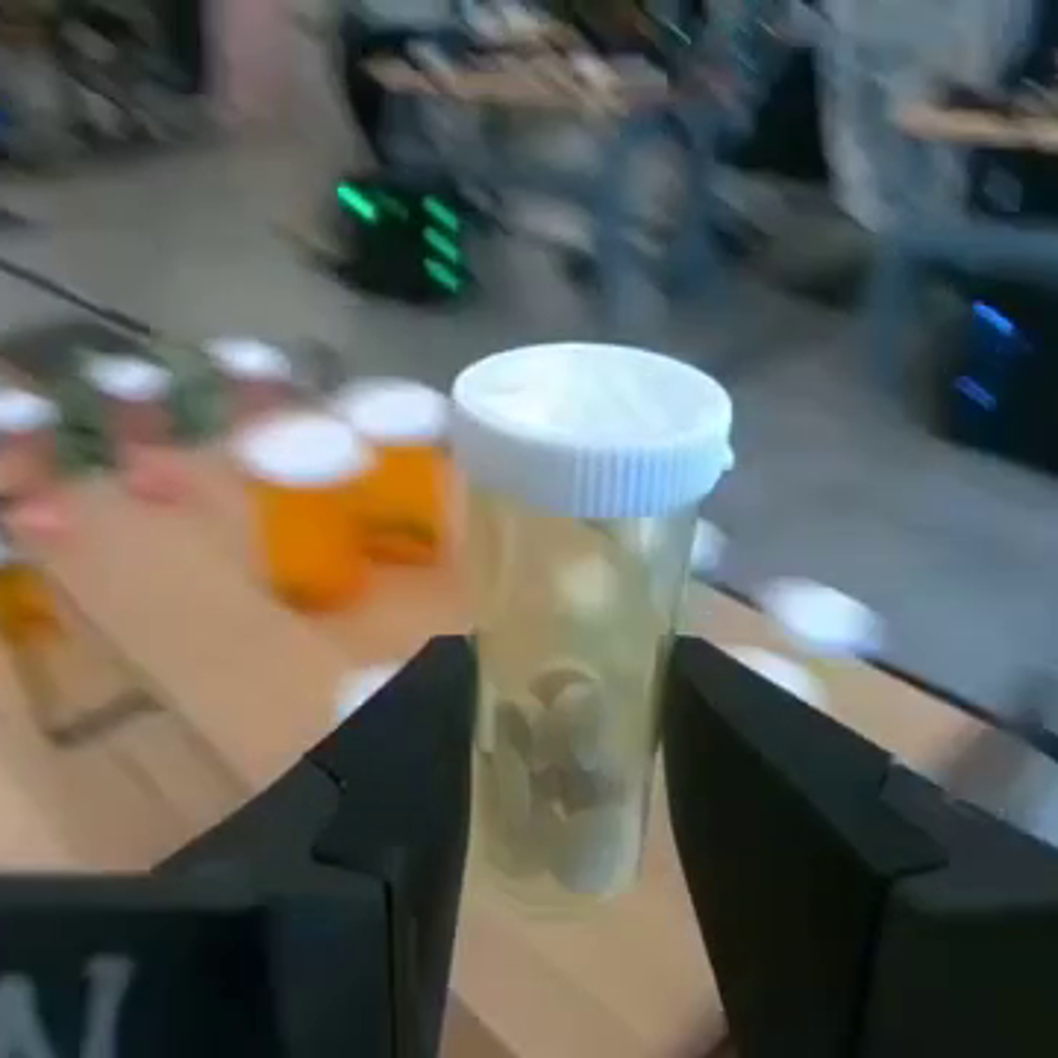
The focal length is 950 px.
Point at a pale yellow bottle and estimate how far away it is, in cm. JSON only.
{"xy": [574, 601], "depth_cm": 9.9}
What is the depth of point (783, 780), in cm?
7.5
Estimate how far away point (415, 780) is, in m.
0.07
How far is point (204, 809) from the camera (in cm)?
48.4
